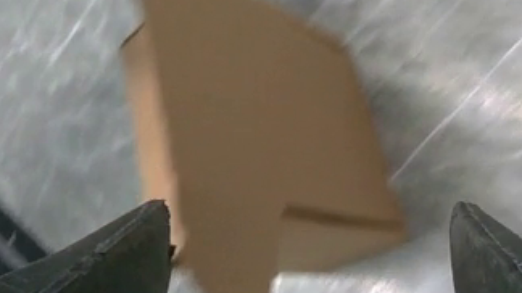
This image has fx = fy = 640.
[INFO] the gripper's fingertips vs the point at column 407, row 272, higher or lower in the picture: higher
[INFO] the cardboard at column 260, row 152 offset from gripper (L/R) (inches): 0.8 to the left
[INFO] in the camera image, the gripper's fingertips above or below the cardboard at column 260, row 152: below
